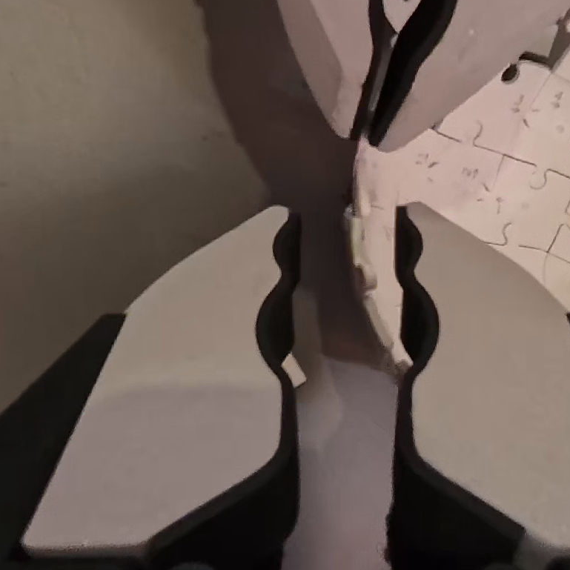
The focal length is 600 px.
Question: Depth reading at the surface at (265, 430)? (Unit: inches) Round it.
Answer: 3 in

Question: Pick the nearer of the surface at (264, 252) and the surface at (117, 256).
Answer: The surface at (264, 252)

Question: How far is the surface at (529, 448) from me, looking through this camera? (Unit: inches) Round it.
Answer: 3 in

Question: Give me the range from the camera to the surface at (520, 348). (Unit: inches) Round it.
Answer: 3 in

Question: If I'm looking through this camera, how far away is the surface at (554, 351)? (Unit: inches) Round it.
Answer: 3 in

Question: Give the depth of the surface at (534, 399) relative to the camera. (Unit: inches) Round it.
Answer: 3 in

